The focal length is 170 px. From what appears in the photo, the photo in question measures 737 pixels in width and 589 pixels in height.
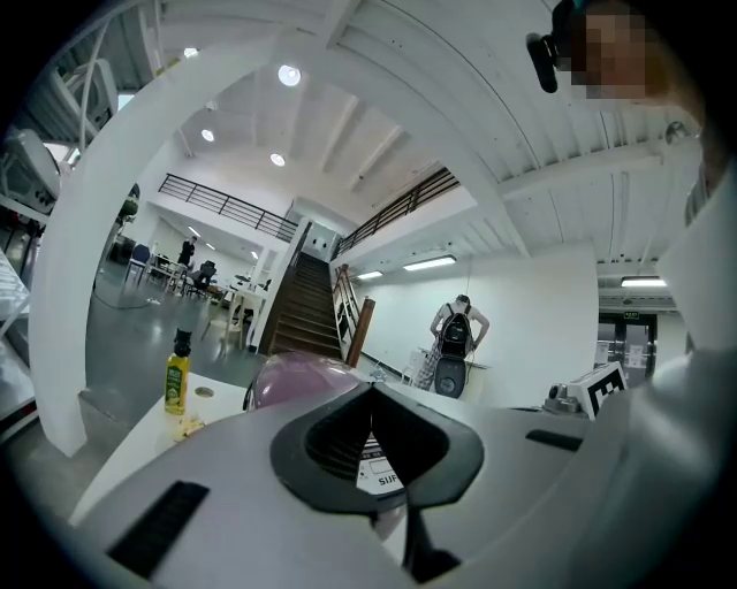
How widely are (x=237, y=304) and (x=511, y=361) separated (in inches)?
149.66

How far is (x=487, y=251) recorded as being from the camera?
2.67m

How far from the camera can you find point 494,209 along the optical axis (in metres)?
1.55

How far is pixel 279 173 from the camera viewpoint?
5570 mm

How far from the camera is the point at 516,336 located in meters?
1.95

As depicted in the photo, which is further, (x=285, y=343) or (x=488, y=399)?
(x=285, y=343)

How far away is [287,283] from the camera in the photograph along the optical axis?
231.4cm

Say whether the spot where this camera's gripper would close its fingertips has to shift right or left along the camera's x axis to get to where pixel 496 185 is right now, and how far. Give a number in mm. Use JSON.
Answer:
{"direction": "right", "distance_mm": 1339}

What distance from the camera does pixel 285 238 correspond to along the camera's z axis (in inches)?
234.72

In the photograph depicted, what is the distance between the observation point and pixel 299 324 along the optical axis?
306.8 centimetres

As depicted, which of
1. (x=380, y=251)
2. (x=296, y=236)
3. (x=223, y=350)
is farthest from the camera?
(x=380, y=251)

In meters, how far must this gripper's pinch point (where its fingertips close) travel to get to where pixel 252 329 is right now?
2.69

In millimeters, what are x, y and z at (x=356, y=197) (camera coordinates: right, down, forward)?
(-552, -4533, 7158)

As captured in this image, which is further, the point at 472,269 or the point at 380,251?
the point at 380,251

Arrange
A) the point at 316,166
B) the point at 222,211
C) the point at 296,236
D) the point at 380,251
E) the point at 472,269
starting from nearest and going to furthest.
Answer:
the point at 296,236 < the point at 472,269 < the point at 380,251 < the point at 222,211 < the point at 316,166

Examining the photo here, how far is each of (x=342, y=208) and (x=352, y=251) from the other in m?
3.46

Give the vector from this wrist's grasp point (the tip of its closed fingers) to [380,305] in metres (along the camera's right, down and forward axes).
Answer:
(0.327, 0.158, 4.784)

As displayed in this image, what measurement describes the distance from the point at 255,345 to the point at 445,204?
322.6 centimetres

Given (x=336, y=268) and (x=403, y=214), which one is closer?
(x=403, y=214)

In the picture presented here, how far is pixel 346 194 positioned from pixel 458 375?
7771 millimetres

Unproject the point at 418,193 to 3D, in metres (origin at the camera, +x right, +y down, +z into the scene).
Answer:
(0.967, -2.029, 3.018)

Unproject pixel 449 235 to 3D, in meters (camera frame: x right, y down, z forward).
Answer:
(1.338, -1.042, 2.638)

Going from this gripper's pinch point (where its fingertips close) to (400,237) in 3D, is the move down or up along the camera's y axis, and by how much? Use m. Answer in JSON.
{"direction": "up", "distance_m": 1.070}

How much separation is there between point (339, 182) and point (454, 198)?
6.54 m

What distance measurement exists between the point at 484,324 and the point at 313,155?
305.32 inches

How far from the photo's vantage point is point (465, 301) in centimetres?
188.2

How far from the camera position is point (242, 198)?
5010 millimetres
